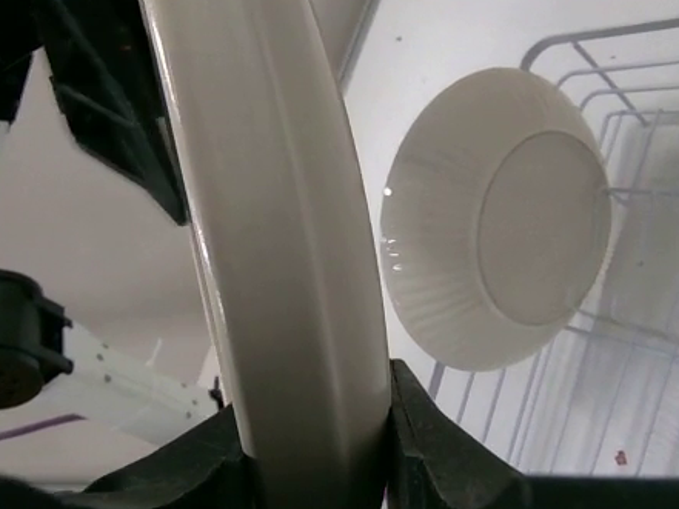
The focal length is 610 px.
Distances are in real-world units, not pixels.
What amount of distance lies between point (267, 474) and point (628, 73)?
0.503m

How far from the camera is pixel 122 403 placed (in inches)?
21.42

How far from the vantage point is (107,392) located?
0.530 m

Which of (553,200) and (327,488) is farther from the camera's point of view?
(553,200)

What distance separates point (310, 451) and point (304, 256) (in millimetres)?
30

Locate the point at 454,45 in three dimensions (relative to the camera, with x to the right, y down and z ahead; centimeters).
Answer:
(12.6, -22.7, 66.7)

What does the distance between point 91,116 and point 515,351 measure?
0.953ft

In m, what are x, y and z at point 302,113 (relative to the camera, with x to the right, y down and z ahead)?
(-0.005, -0.020, 0.087)

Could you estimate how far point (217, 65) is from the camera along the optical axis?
8.3 cm

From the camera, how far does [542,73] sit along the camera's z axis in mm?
560

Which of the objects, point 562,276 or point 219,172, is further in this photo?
point 562,276

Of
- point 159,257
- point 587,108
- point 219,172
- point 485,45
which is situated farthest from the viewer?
point 159,257

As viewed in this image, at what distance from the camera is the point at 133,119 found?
0.757 feet

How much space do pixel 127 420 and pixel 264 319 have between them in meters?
0.528

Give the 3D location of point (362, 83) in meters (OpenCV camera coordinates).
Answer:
(0.030, -0.220, 0.796)

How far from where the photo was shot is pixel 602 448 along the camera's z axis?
42.6 cm

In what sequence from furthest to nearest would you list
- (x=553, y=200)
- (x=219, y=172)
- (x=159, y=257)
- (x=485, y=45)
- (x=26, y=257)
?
(x=159, y=257)
(x=26, y=257)
(x=485, y=45)
(x=553, y=200)
(x=219, y=172)

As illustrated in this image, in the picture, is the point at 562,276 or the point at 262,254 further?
the point at 562,276

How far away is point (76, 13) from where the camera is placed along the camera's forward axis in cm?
22.8

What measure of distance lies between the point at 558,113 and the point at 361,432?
35.0 centimetres

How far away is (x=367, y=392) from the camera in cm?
9.4

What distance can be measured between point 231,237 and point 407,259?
27.9 cm

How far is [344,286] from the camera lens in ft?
0.293
